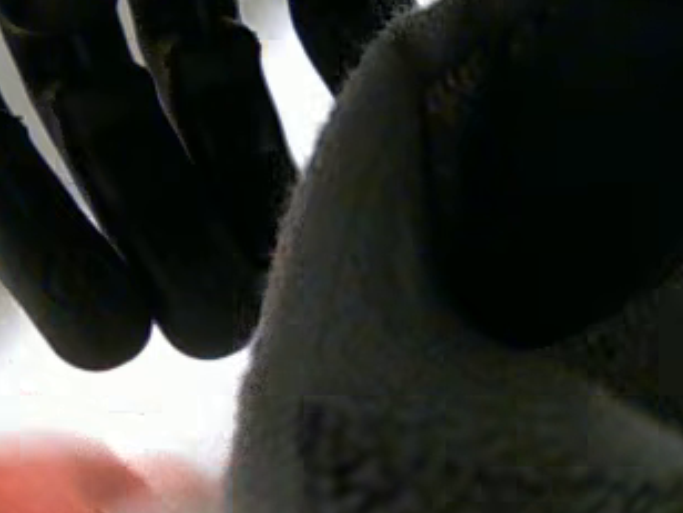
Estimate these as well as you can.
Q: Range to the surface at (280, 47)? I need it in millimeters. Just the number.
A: 583
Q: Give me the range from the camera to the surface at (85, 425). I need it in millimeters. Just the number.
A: 404
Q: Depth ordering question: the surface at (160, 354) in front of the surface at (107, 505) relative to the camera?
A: no
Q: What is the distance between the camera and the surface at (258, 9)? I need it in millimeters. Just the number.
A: 619
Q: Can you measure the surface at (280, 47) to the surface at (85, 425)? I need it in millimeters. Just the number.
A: 290
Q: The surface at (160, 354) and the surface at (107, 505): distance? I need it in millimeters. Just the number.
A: 164
